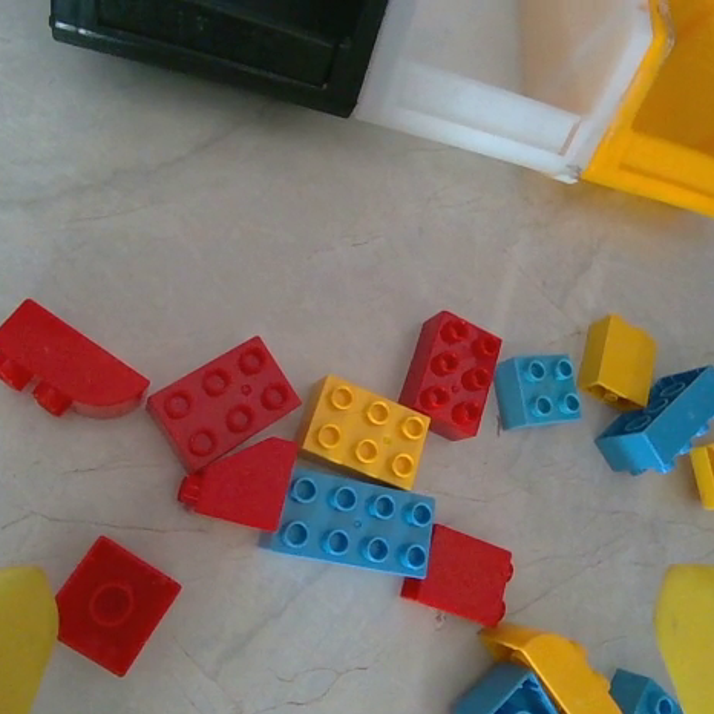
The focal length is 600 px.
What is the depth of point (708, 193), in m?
0.32
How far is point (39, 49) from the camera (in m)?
0.24
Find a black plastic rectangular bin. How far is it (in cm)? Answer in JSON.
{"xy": [302, 52], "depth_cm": 24.2}
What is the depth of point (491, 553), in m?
0.25
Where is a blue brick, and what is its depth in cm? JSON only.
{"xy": [350, 521], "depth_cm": 22.6}
